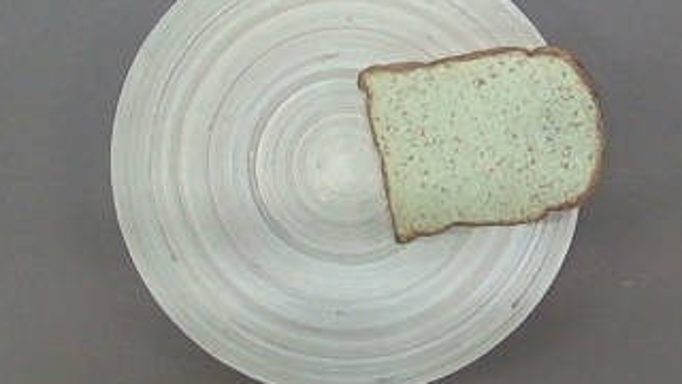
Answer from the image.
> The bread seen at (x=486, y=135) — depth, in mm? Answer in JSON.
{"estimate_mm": 509}
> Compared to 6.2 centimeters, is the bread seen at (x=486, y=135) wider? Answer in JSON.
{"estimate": true}
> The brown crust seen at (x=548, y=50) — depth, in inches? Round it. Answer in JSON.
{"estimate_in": 19}
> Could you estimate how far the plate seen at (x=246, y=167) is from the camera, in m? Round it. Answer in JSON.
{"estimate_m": 0.55}
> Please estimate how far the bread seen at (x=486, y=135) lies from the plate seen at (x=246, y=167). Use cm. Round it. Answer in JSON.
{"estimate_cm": 16}
